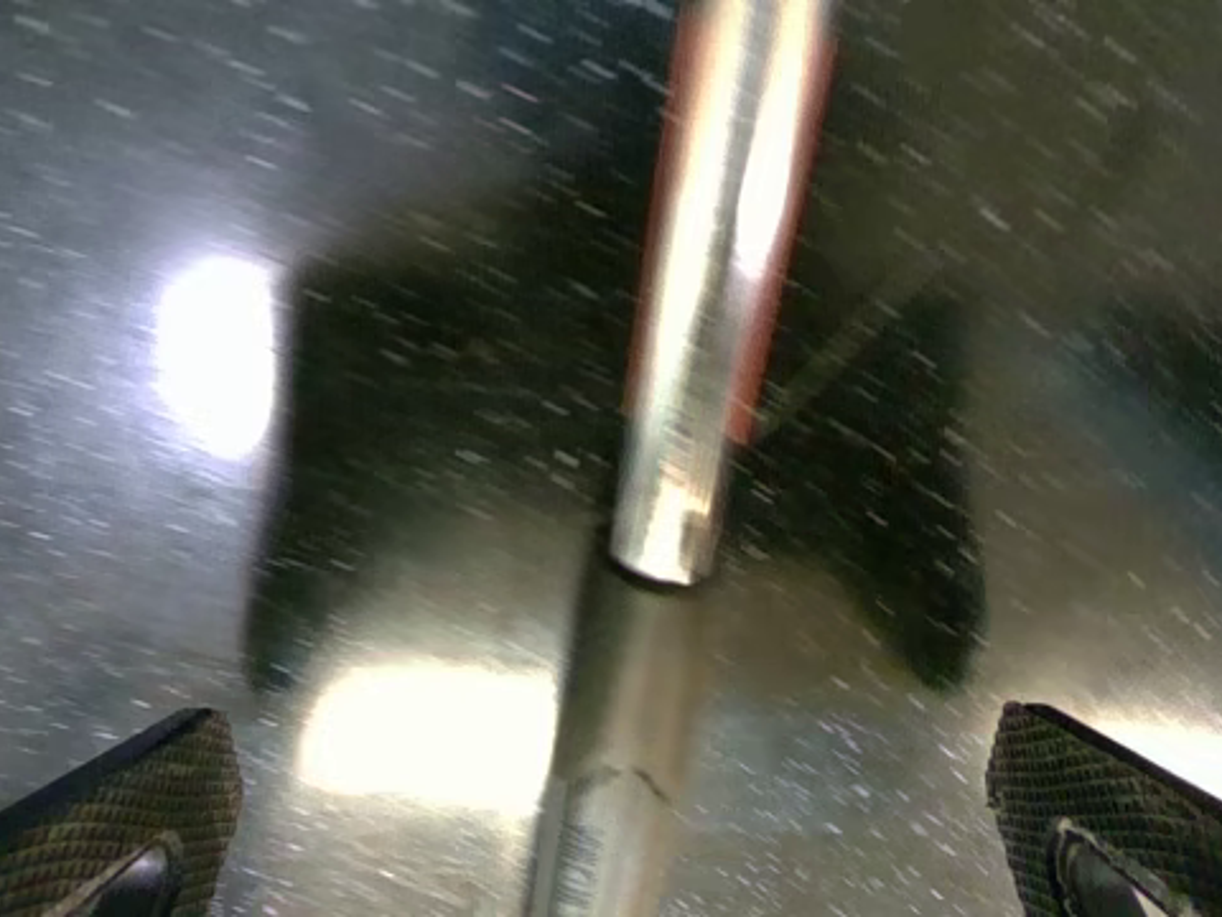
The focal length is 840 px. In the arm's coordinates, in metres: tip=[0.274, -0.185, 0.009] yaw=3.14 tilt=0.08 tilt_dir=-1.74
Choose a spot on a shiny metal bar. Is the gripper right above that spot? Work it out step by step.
Shiny metal bar: pixel (693, 304)
Where the gripper would land: (616, 722)
Gap right in the image ≈ 0.006 m
Gap up in the image ≈ 0.052 m
Image right, in the arm's axes = (cos(yaw), sin(yaw)) = (cos(3.14), sin(3.14)) = (-1.000, 0.002)
Image up, in the arm's axes = (-sin(yaw), cos(yaw)) = (-0.002, -1.000)
Move = gap right × image right + gap up × image up = 0.006 × (-1.000, 0.002) + 0.052 × (-0.002, -1.000) = (-0.006, -0.052) m
Target = tip + move = (0.274, -0.185) + (-0.006, -0.052) = (0.268, -0.237) m
Length of the move = √((-0.006)² + (-0.052)²) = 0.052 m
Lined up (within 0.02 m)? 0.052 ≥ 0.02, so no
